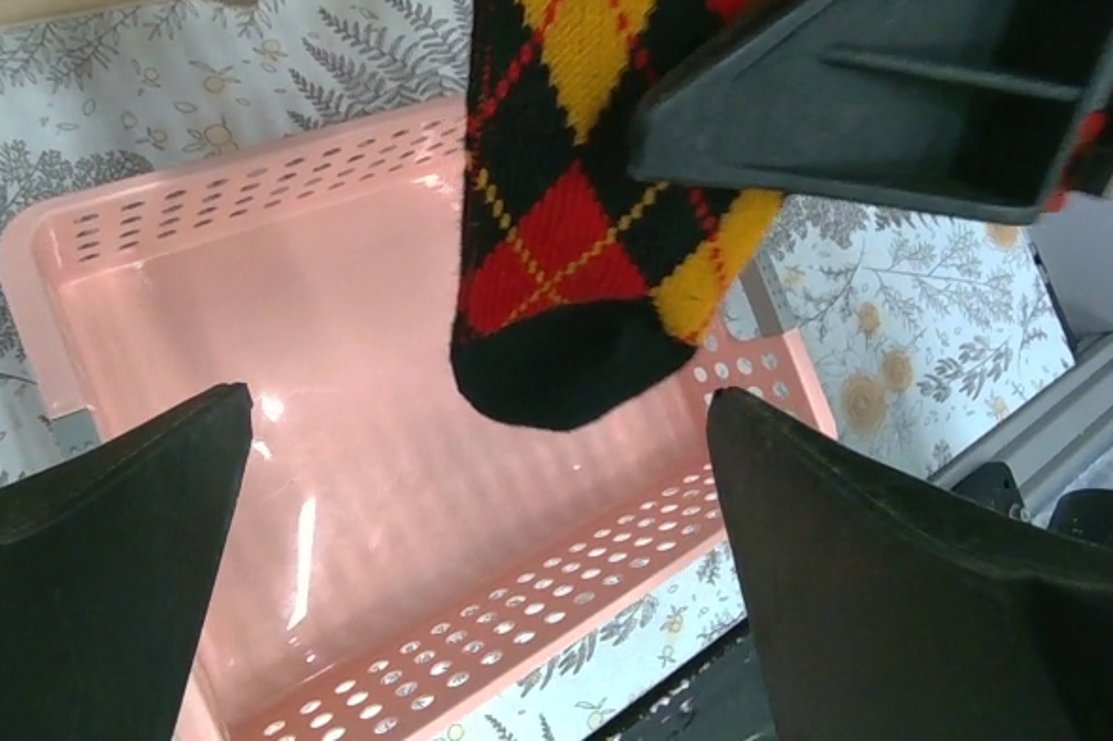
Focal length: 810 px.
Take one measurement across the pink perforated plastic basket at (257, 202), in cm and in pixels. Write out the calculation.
True span ≈ 20.9 cm
Edges: (322, 130), (544, 665)
Span in pixels = √((544 − 322)² + (665 − 130)²) = 579 px
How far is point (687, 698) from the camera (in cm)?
41.2
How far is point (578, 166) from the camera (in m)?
0.147
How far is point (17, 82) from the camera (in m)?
0.329
